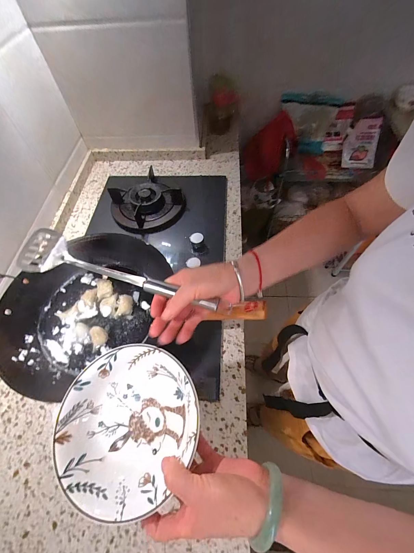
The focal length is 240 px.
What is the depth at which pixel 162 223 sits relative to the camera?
786 mm

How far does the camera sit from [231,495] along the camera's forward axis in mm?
225

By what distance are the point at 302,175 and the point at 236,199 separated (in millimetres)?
441

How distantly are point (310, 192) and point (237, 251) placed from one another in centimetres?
82.7

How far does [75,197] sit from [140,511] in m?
0.89

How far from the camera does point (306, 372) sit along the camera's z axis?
40.6cm

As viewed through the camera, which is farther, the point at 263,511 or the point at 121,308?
the point at 121,308

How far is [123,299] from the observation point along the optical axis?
0.55m

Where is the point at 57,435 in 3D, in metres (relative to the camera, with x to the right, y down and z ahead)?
(-0.177, 0.189, 0.288)

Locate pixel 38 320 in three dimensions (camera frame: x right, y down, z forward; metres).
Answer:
(-0.365, 0.095, 0.528)

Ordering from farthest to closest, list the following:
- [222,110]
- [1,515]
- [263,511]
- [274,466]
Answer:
[222,110]
[1,515]
[274,466]
[263,511]

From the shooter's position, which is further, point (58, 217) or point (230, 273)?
point (58, 217)

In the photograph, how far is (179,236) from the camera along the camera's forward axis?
0.80 metres

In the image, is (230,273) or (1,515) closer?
(230,273)

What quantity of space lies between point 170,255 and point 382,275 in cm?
61.1

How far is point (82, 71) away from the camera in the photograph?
0.73 metres

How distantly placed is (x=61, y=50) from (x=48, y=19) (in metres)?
0.07

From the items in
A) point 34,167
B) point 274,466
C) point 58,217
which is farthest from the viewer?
point 58,217

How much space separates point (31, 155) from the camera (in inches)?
26.60

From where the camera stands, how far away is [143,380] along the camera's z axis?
0.34 metres

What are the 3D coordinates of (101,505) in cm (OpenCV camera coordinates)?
(-11.2, 24.3, 25.9)

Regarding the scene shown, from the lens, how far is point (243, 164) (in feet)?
3.67

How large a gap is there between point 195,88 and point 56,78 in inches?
17.80
